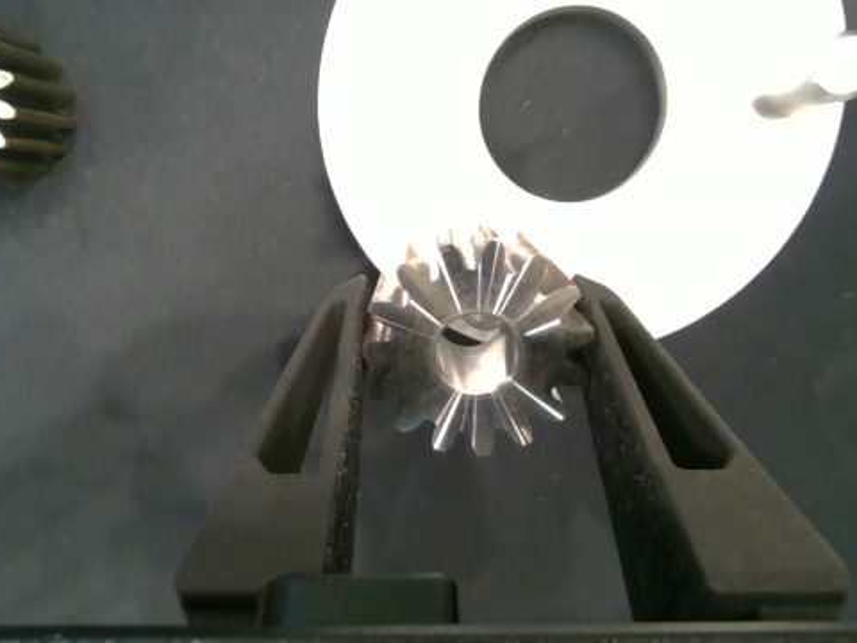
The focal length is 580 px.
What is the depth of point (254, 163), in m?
0.171
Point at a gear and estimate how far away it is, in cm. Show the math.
Pixel: (479, 327)
Edges: (374, 371), (579, 315)
Apparent size = √((579 - 374)² + (371 - 315)²) = 213 px
Actual size ≈ 3.9 cm
Distance = focal length × actual size / apparent size = 580 × 3.9 / 213 = 10.6 cm
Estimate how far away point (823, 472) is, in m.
0.177
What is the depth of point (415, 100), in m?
0.155
